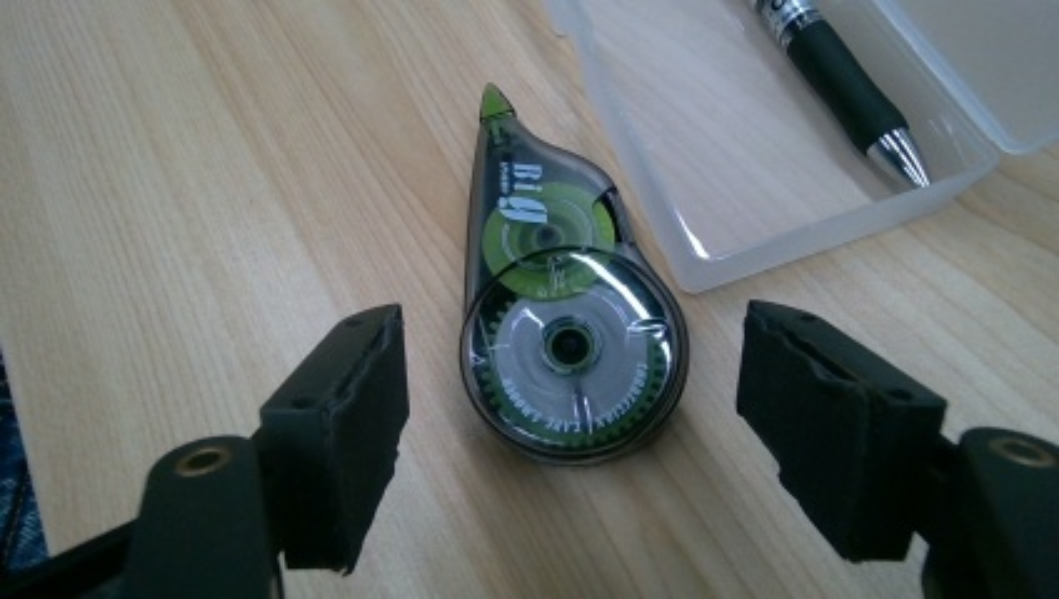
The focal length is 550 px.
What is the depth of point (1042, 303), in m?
0.124
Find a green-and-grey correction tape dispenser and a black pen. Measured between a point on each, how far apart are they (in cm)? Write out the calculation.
Green-and-grey correction tape dispenser: pixel (575, 330), depth ≈ 11.7 cm
Black pen: pixel (872, 121), depth ≈ 13.4 cm
Offset across the image ≈ 9.1 cm
Depth offset = 13.4 - 11.7 = 1.7 cm
Straight-line distance = √(offset across the image² + depth offset²) = √(9.1² + 1.7²) = 9.3 cm
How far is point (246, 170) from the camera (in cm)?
16.0
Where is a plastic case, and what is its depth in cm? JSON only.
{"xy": [760, 190], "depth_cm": 14.1}
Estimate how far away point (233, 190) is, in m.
0.158
